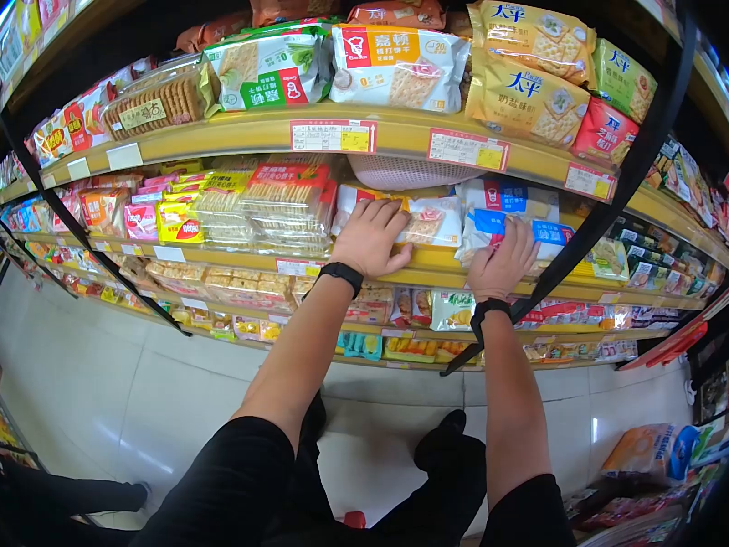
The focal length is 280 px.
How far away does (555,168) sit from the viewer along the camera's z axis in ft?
0.883

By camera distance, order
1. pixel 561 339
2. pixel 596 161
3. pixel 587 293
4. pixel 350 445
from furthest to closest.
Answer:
1. pixel 350 445
2. pixel 561 339
3. pixel 587 293
4. pixel 596 161

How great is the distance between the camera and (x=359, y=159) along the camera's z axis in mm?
455

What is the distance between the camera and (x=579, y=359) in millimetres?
907

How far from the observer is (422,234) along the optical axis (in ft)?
1.512

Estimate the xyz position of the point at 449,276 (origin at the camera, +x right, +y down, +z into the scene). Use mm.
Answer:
(154, 5, 491)

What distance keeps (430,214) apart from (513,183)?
0.204 metres

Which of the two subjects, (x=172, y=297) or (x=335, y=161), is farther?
(x=172, y=297)

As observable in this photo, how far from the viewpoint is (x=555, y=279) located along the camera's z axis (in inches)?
17.32

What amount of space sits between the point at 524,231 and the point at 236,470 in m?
0.503

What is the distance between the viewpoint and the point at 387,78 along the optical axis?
241mm

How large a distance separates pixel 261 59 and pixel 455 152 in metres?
0.235

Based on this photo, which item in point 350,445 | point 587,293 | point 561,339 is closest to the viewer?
point 587,293

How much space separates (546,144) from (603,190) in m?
0.118

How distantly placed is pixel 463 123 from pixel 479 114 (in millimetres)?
23

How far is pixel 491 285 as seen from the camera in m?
0.435

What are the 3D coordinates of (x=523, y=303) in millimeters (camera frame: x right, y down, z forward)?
(341, 64, 528)

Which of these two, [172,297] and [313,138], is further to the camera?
[172,297]

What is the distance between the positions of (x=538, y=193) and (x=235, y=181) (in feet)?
1.968

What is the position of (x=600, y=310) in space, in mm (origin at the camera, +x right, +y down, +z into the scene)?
(759, 119, 653)

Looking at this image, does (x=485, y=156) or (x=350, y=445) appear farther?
(x=350, y=445)

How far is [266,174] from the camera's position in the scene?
1.355ft

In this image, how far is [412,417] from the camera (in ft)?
3.289
